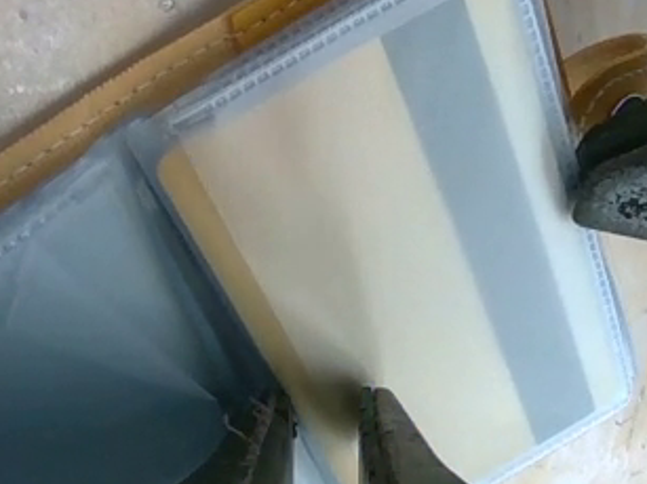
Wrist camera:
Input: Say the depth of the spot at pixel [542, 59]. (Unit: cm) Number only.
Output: 13.6
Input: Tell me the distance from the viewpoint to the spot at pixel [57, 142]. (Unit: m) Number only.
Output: 0.119
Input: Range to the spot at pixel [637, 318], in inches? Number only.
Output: 9.1
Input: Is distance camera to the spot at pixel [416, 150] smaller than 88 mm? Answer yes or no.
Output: No.
